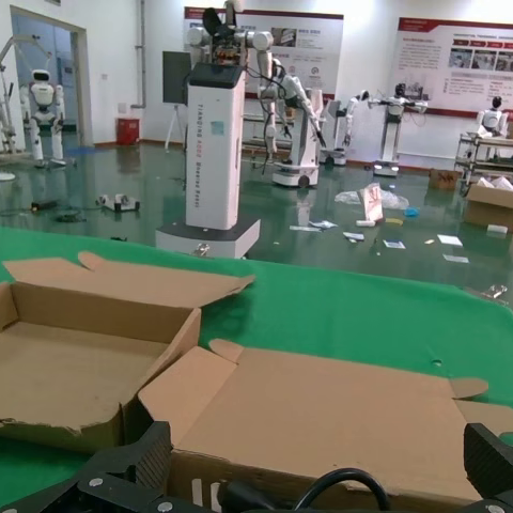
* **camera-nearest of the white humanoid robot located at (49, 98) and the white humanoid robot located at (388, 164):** white humanoid robot located at (49, 98)
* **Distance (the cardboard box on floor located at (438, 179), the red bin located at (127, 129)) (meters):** 4.948
